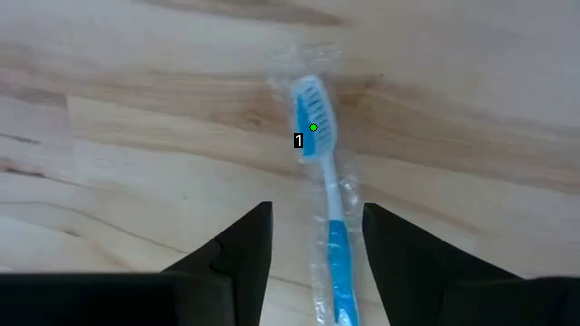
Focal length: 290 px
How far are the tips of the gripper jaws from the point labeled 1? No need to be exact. 35 mm
